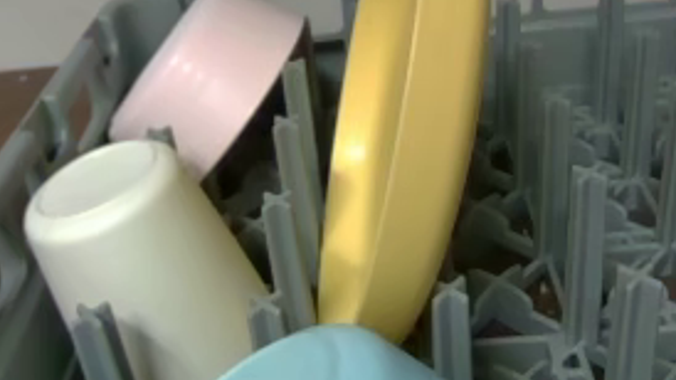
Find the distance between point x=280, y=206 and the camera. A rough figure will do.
30 cm
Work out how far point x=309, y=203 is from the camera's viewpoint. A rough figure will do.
33 cm
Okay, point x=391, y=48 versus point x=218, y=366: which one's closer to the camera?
point x=218, y=366
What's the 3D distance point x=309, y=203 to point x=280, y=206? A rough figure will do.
4 cm
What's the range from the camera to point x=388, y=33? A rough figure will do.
35 cm
